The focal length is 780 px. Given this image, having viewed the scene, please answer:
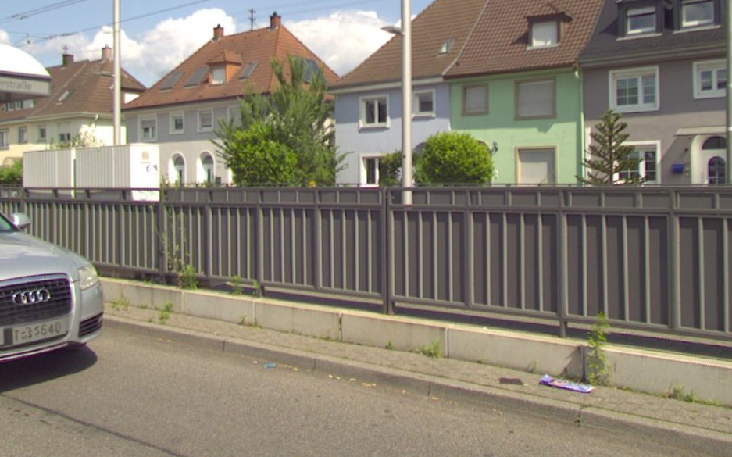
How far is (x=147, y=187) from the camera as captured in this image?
329 inches

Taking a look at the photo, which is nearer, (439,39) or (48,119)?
(439,39)

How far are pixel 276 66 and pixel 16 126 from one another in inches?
1140

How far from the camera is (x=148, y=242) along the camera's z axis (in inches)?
315

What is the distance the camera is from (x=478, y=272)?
18.1ft

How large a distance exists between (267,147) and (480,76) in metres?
10.2

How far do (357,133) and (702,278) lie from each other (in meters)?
34.5

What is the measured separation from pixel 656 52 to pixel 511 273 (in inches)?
1073

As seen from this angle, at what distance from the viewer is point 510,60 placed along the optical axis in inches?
1351

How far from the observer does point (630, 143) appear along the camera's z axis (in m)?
31.2

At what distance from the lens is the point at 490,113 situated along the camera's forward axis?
34611 millimetres

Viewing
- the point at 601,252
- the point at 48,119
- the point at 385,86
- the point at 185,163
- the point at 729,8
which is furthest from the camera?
the point at 48,119

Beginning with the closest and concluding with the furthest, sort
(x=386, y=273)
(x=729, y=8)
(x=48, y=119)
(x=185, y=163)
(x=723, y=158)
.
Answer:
(x=386, y=273), (x=729, y=8), (x=723, y=158), (x=185, y=163), (x=48, y=119)

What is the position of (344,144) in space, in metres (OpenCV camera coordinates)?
(-1.15, -4.12, 39.30)

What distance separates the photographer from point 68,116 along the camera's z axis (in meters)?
53.2

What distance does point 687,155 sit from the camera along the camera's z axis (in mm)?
29999

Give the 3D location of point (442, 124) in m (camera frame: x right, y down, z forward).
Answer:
(3.48, -4.67, 35.90)

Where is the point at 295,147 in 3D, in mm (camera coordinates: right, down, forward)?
(-3343, -3697, 36271)

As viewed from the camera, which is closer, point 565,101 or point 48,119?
point 565,101

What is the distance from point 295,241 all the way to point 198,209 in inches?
50.0

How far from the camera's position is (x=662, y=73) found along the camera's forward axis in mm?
30337

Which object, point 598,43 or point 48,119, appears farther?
point 48,119

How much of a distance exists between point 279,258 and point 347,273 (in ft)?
2.45
